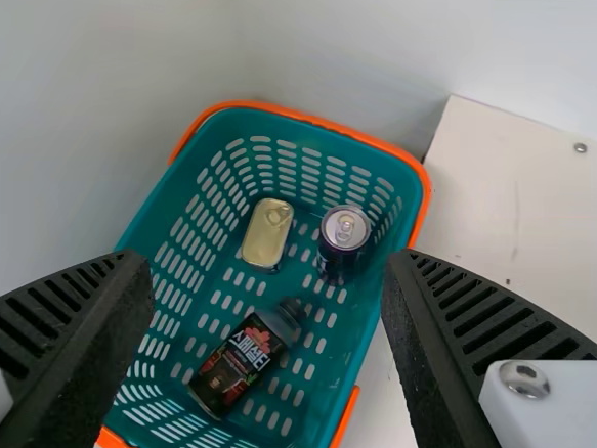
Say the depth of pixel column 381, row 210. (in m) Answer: Around 0.516 metres.
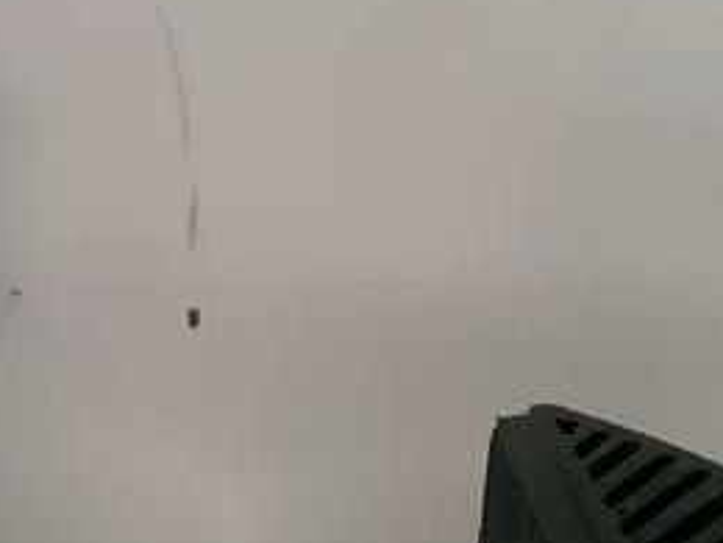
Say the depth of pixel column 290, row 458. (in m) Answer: Around 0.327 metres.
